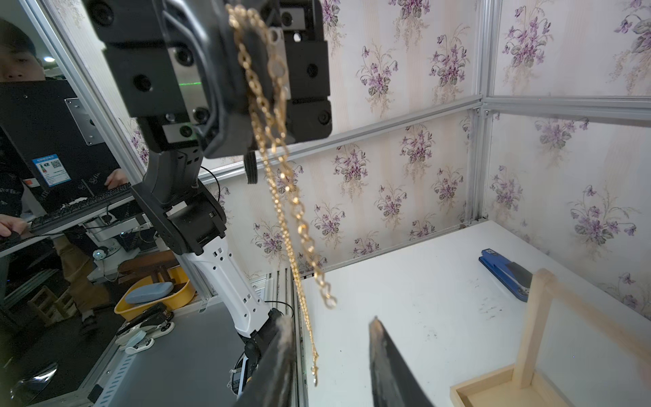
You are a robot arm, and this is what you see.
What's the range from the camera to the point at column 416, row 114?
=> about 692 mm
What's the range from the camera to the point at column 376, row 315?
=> about 592 mm
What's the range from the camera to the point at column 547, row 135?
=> about 578 mm
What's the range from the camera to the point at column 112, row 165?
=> about 679 mm
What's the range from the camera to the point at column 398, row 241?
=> about 877 mm
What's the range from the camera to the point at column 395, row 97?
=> about 680 mm
